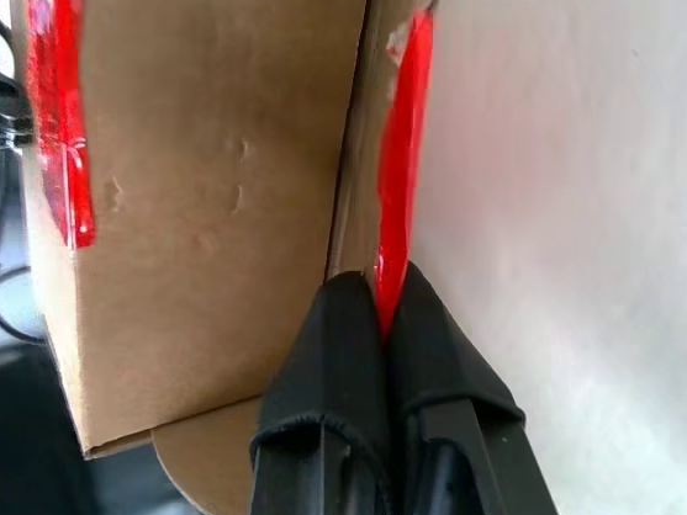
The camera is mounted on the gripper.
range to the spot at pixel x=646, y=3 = 0.068 m
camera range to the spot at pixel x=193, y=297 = 0.107 m
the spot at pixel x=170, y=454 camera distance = 0.115 m
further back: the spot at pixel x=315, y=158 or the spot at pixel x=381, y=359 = the spot at pixel x=315, y=158
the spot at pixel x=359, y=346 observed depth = 0.066 m
